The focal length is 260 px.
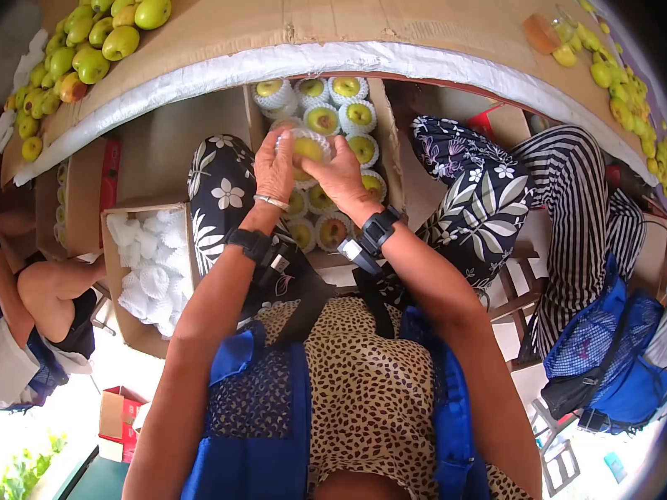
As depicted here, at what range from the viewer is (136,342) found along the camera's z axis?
527mm

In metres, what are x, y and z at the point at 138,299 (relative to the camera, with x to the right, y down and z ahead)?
(-0.489, 0.124, 0.498)

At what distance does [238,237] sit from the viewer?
0.987 feet

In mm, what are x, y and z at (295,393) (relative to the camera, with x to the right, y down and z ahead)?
(-28, 112, 176)

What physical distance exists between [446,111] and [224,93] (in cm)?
69.4

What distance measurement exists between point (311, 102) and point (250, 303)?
41.9cm

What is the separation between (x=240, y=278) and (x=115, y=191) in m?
0.750

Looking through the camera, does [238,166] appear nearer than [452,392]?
No

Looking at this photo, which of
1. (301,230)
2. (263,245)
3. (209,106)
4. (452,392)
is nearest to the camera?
(452,392)

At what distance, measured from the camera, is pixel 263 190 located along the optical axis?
323mm

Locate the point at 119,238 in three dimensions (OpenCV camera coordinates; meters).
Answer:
(-0.506, -0.034, 0.453)

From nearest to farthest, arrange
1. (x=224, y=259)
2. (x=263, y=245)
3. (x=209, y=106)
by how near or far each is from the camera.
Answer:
(x=224, y=259), (x=263, y=245), (x=209, y=106)

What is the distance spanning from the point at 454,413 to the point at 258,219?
0.292 metres

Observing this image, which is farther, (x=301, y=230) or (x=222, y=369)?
(x=301, y=230)

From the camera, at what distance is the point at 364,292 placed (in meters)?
0.372

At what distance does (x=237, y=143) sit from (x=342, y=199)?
21.7 cm

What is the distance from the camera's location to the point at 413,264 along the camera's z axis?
29.9 centimetres

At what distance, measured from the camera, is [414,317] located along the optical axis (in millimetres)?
337

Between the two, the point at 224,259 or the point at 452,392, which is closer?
the point at 452,392

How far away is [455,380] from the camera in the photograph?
0.171 m

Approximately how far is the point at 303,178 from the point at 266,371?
0.879ft

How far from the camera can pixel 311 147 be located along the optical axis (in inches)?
13.59

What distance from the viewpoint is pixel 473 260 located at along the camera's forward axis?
1.074 feet
